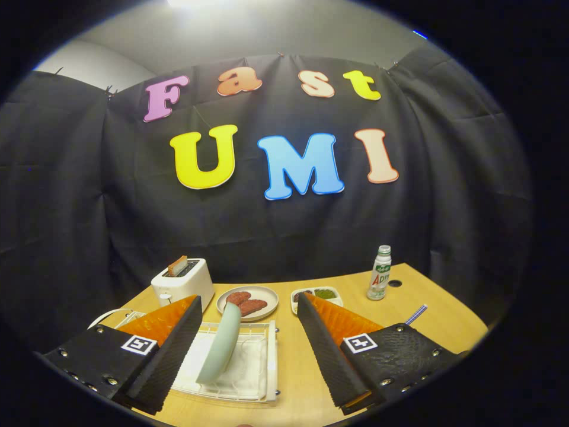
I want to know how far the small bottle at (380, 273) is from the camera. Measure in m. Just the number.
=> 0.470
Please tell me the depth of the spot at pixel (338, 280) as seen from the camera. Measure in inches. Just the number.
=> 26.1
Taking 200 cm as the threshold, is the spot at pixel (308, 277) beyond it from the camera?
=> no
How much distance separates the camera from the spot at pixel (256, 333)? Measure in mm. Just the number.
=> 389
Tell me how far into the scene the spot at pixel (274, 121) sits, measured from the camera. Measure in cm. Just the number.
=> 76.2
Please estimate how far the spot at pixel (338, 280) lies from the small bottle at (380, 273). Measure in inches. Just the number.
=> 8.8
